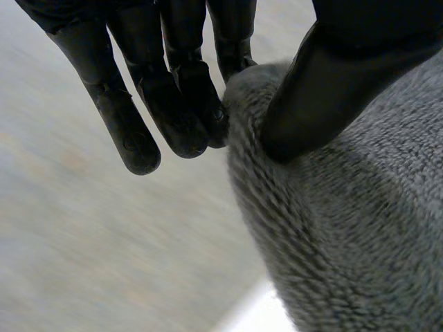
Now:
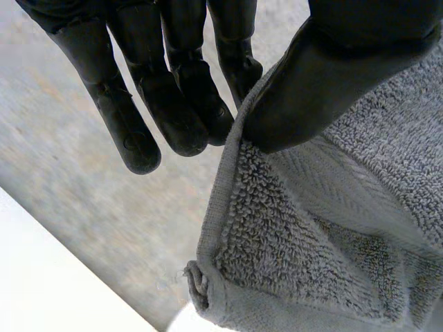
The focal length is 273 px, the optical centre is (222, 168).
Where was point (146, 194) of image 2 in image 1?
[76, 269]
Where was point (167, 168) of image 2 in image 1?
[111, 232]
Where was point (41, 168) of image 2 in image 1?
out of view
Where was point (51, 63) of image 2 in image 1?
out of view
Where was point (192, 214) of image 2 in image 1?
[142, 299]
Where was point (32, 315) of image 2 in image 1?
out of view
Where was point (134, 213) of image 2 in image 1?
[54, 297]
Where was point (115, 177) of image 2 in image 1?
[32, 243]
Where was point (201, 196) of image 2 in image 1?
[157, 274]
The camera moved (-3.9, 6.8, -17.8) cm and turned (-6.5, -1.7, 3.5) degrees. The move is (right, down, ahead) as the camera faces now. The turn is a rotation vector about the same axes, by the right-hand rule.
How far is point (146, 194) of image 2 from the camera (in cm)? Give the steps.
Same point in image 1: (76, 269)
Lens distortion: small
Corrected for the turn = (76, 269) rotated by (6.5, 1.7, -3.5) degrees = (96, 242)
Parallax in x = 96 - 146 = -50 px
Pixels from centre = 96 - 222 = -126 px
Depth = (focal length * move right - pixels from centre * move ahead) / parallax = (273 * (-3.9) - (-126) * (-17.8)) / (-50) = (-1064.7 - 2242.8) / (-50) = -3307.5 / (-50) = 66.2 cm
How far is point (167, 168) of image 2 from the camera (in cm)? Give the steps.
Same point in image 1: (111, 232)
Lens distortion: small
Corrected for the turn = (111, 232) rotated by (6.5, 1.7, -3.5) degrees = (126, 206)
Parallax in x = 126 - 167 = -41 px
Pixels from centre = 126 - 222 = -96 px
Depth = (focal length * move right - pixels from centre * move ahead) / parallax = (273 * (-3.9) - (-96) * (-17.8)) / (-41) = (-1064.7 - 1708.8) / (-41) = -2773.5 / (-41) = 67.6 cm
